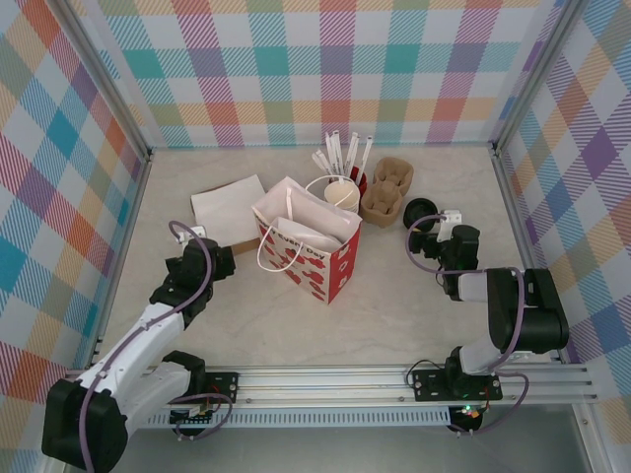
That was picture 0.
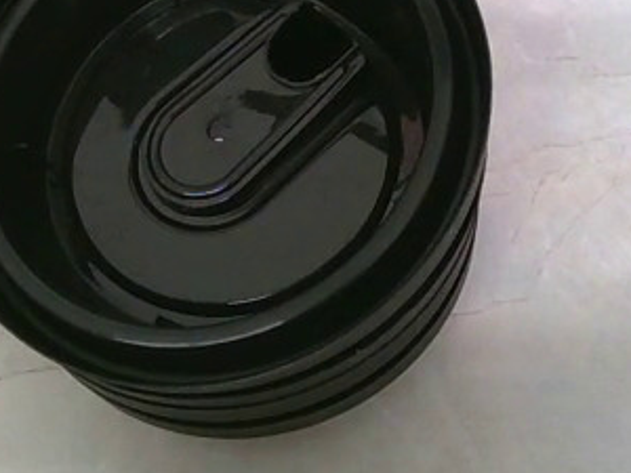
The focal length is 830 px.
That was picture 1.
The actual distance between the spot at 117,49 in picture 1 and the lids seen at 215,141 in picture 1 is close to 29 millimeters.
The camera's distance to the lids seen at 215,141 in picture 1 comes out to 141 millimeters.
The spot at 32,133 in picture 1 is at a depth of 143 millimeters.
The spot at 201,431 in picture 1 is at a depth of 141 millimeters.
